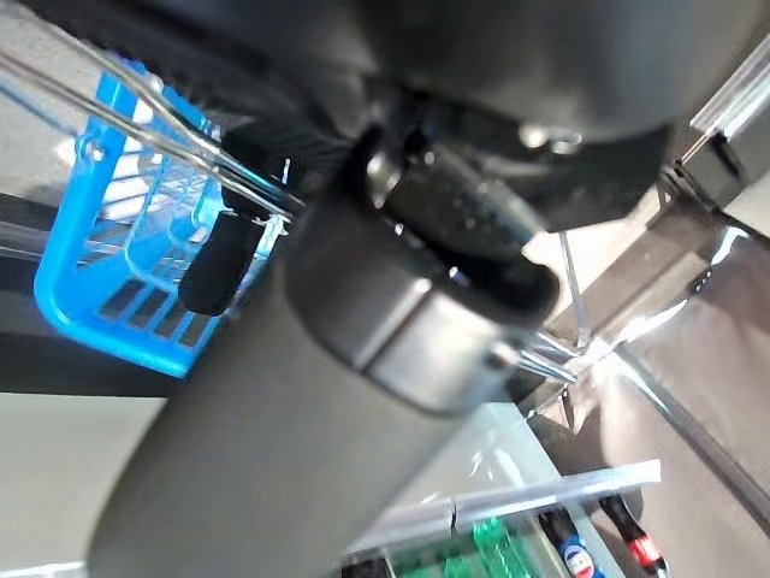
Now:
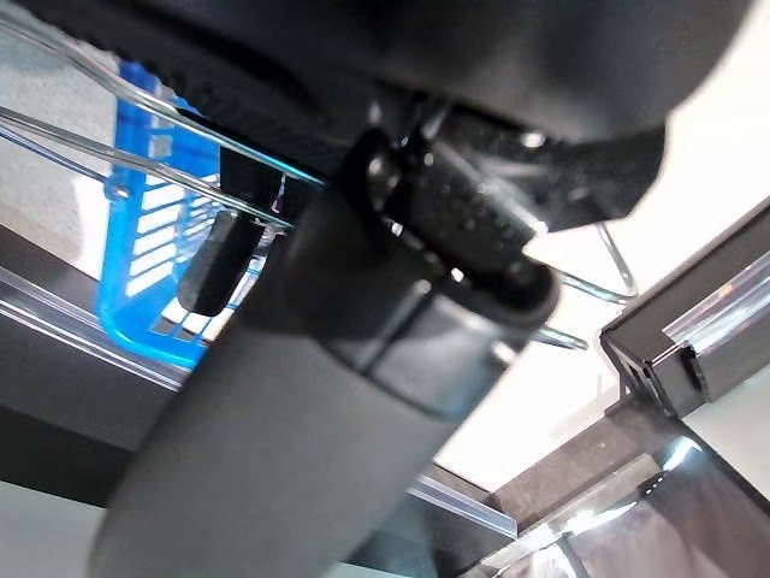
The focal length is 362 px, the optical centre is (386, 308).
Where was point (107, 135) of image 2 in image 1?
hidden
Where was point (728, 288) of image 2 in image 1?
[756, 57]
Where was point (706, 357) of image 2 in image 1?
[739, 138]
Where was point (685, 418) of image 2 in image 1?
[727, 208]
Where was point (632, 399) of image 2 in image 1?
[672, 205]
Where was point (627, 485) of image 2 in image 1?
[675, 287]
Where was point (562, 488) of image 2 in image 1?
[611, 304]
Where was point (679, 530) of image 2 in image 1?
[730, 313]
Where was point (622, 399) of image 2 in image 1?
[662, 208]
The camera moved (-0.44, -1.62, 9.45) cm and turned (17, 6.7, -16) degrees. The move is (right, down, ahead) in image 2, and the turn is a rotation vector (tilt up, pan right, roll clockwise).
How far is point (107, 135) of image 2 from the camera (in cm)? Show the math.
Same point in image 1: hidden, so can't triangulate
Depth ≈ 46.4 cm
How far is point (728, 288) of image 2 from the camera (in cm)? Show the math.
Same point in image 1: (756, 57)
Lens distortion: too large to triangulate
Depth ≈ 74.8 cm
